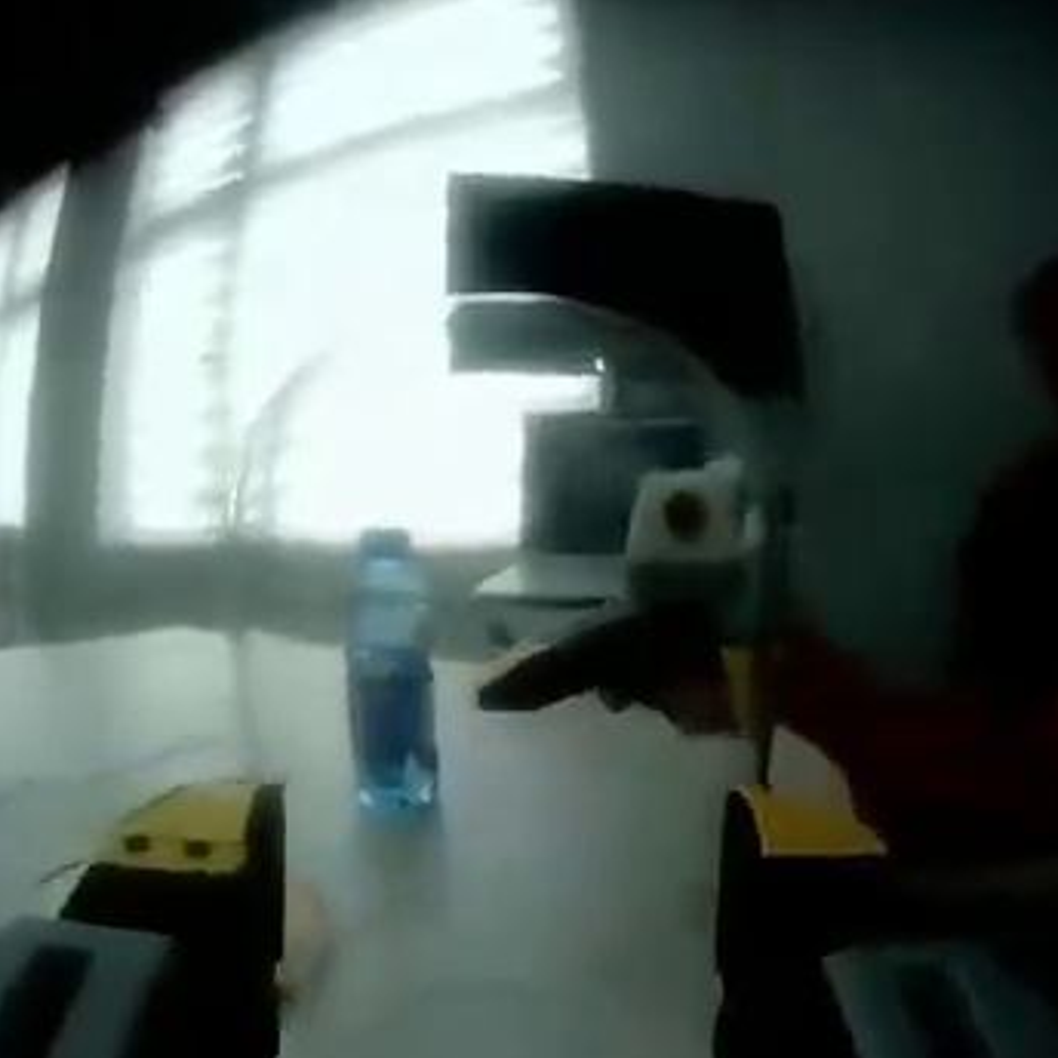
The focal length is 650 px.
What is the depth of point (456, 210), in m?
0.993
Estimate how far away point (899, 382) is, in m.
1.083
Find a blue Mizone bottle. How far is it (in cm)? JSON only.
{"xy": [392, 678], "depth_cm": 44.3}
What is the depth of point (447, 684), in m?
0.879
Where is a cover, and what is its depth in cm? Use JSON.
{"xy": [484, 1031], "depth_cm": 21.0}
